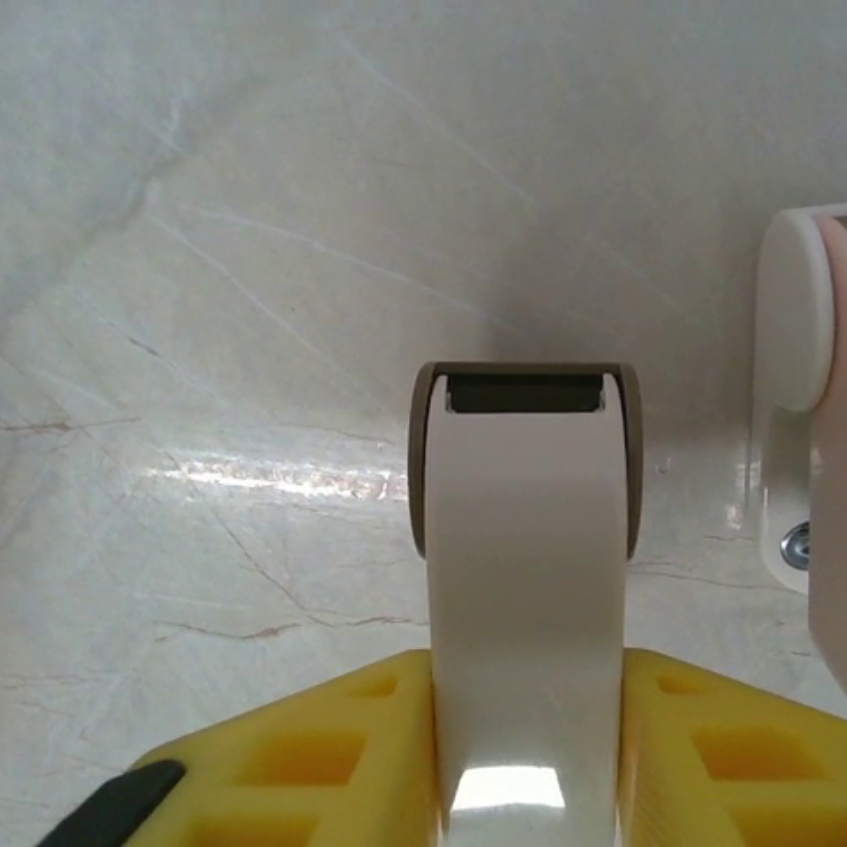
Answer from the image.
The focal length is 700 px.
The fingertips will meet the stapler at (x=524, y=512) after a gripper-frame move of 0.000 metres left, 0.031 metres up and 0.004 metres back.
